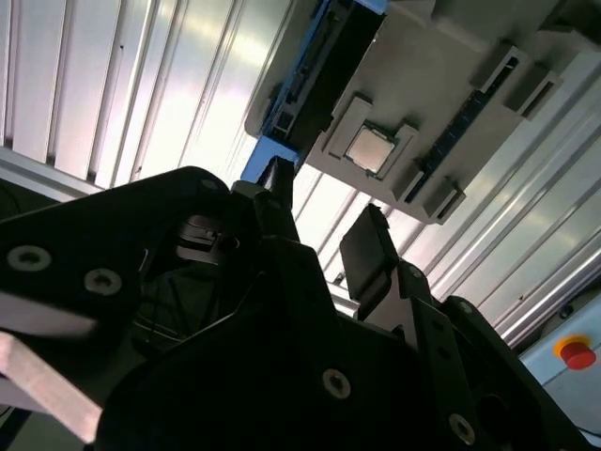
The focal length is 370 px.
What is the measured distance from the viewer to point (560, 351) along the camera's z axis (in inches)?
15.90

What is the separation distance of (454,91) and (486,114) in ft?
0.114

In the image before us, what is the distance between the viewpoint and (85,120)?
1.119 feet

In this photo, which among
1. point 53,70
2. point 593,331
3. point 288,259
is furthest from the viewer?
point 593,331

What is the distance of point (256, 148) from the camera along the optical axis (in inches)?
6.99

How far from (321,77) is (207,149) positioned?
0.210m

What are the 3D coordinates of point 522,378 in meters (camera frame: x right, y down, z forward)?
(0.057, 0.039, 0.093)

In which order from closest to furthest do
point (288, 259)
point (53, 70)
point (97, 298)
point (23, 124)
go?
point (97, 298) → point (288, 259) → point (53, 70) → point (23, 124)

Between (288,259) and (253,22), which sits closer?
(288,259)

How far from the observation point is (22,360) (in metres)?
0.061

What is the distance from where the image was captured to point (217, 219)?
100 mm

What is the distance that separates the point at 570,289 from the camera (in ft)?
1.350

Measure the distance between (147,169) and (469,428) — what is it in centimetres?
35.9

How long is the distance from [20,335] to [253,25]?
29.2 cm

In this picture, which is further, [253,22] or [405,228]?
[405,228]

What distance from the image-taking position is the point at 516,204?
0.363 m

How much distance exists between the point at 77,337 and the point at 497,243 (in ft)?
1.339

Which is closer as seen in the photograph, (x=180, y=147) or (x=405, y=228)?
(x=180, y=147)

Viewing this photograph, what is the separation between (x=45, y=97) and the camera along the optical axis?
0.331 m

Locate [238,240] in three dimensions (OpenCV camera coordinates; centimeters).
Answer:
(-1.7, 0.5, 10.5)

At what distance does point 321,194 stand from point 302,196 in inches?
0.74

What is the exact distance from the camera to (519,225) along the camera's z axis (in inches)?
14.75

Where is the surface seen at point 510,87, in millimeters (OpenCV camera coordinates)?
(170, -109, 296)
